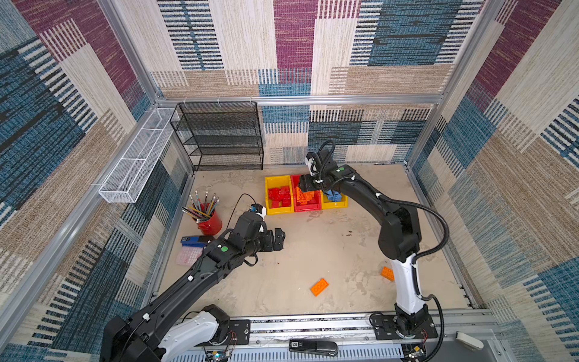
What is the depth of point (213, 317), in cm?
63.9
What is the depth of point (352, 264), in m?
0.893
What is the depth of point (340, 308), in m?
0.797
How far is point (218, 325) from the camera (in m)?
0.632
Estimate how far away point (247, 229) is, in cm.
57.6
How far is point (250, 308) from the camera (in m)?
0.799
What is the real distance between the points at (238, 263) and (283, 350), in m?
0.378
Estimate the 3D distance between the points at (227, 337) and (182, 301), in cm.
37.2
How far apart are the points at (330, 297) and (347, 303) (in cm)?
5.8
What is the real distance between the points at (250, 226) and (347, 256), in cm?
49.2
